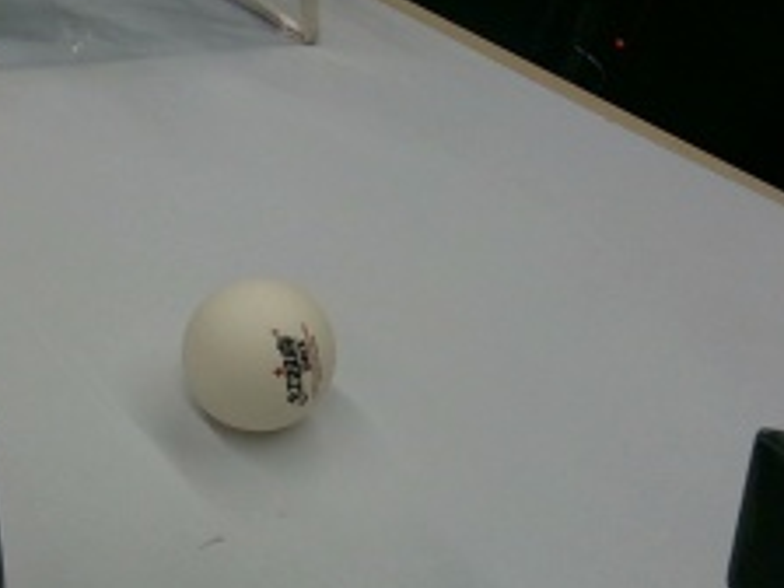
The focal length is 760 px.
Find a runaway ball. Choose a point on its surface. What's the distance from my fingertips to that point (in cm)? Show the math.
Where the fingertips would meet: at (359, 449), depth ≈ 11.2 cm
Runaway ball: at (257, 355), depth ≈ 17.9 cm
Ahead = object depth - fingertip depth = 17.9 - 11.2 = 6.7 cm
Right of the fingertips ≈ -1.9 cm
Down from the fingertips ≈ -1.8 cm
Distance = √(ahead² + right² + down²) = √(6.7² + (-1.9)² + (-1.8)²) = 7.2 cm
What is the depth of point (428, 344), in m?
0.248
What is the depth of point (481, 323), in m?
0.263
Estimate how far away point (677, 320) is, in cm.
28.9
